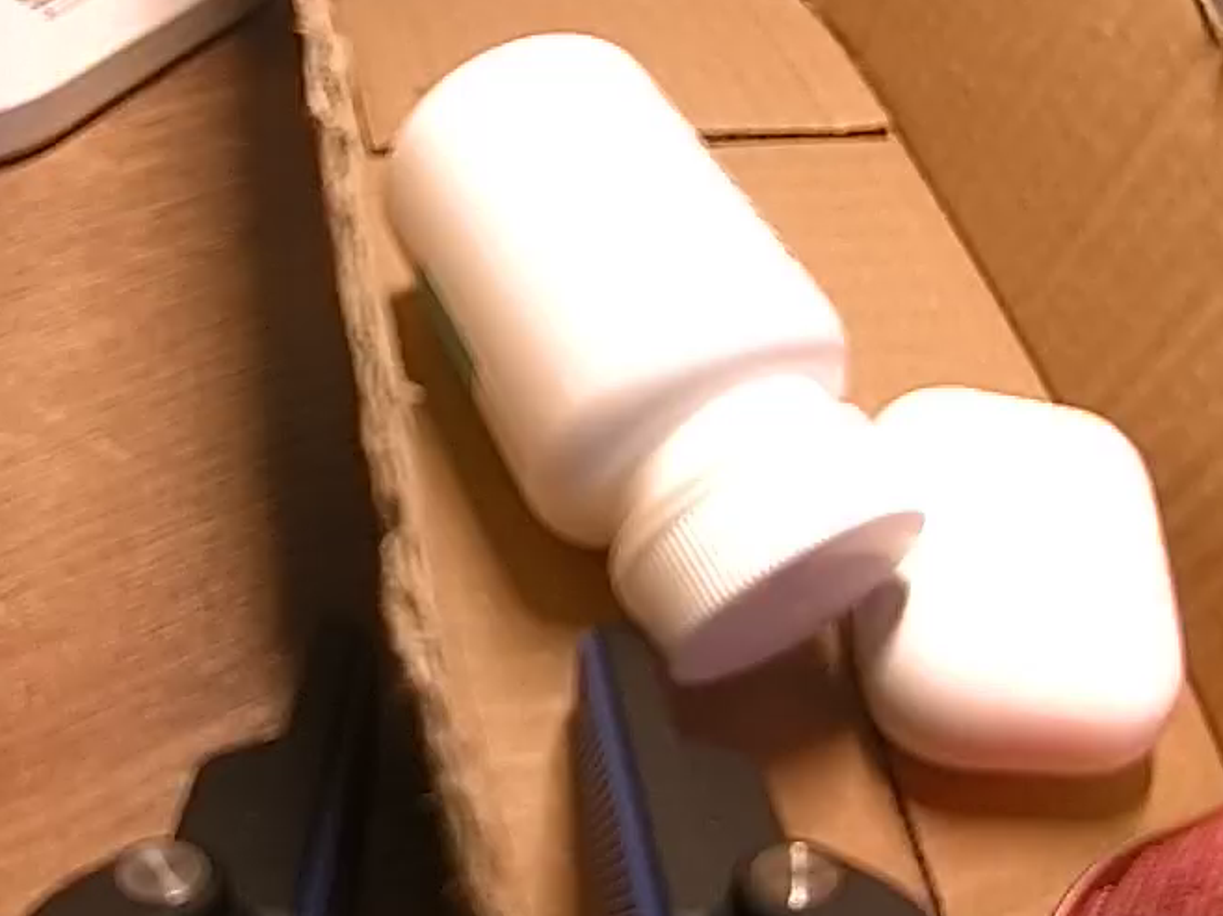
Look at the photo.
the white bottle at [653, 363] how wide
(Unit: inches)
It measures about 1.6 in.
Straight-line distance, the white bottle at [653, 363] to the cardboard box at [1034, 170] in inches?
Around 3.9 in, point to point.
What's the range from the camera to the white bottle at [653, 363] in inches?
Roughly 4.6 in.
